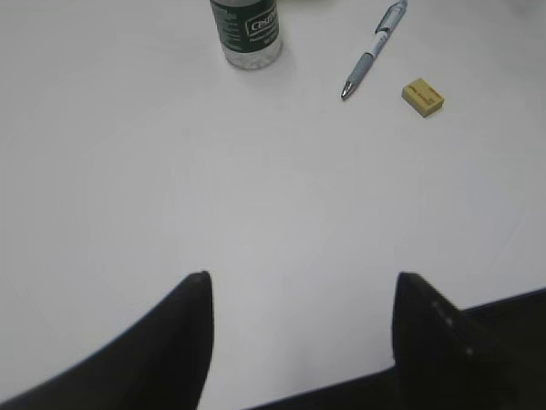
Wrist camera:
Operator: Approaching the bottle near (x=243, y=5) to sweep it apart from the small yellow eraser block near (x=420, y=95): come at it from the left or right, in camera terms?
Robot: right
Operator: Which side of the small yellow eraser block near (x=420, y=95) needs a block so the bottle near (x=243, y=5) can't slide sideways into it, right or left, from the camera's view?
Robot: left
